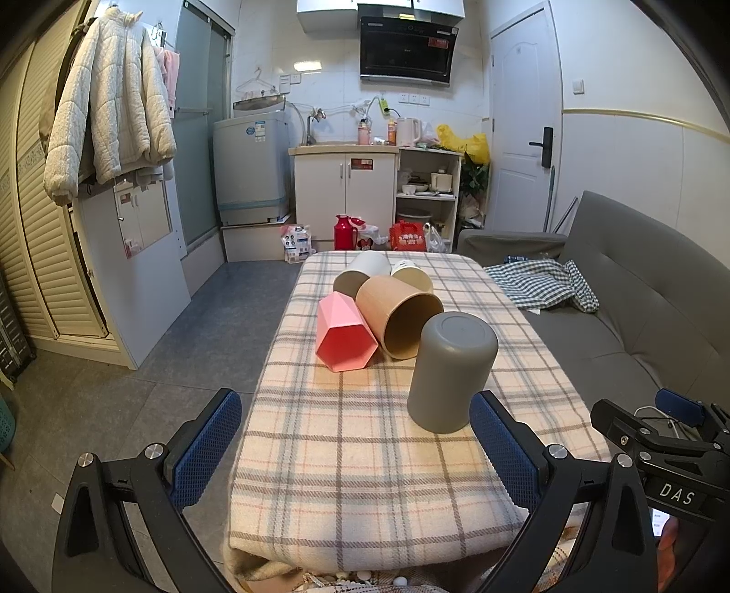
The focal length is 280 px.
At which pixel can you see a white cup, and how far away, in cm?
(360,274), 39.7 cm

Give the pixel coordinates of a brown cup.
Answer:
[399, 317]

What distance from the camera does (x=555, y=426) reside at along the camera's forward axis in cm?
23.4

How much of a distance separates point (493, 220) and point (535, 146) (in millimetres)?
782

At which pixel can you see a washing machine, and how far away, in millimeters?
[251, 169], 1642 millimeters

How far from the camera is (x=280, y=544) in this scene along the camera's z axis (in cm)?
15.2

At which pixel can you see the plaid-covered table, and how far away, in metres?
(365,456), 0.228 metres

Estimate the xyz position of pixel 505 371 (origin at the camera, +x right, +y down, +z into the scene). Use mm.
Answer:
(193, 75, 318)

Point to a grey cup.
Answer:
(449,372)

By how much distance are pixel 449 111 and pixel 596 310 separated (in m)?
1.968

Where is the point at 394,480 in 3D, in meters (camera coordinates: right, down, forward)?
(0.034, 0.143, 0.207)

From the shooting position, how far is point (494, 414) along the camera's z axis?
0.085 meters

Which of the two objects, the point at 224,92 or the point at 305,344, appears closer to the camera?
the point at 305,344

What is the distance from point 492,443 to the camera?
82 millimetres

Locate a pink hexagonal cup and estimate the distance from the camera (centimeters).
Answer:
(342, 335), 30.0 centimeters

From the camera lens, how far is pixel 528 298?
0.846 metres

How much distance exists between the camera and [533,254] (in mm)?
1074

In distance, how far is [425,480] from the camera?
0.204 metres

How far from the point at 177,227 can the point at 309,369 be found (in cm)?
148.7

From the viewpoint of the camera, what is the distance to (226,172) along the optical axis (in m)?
1.642

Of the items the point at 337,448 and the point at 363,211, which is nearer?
the point at 337,448

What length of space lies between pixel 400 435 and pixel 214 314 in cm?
137.3

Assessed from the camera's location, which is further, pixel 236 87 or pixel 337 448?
pixel 236 87
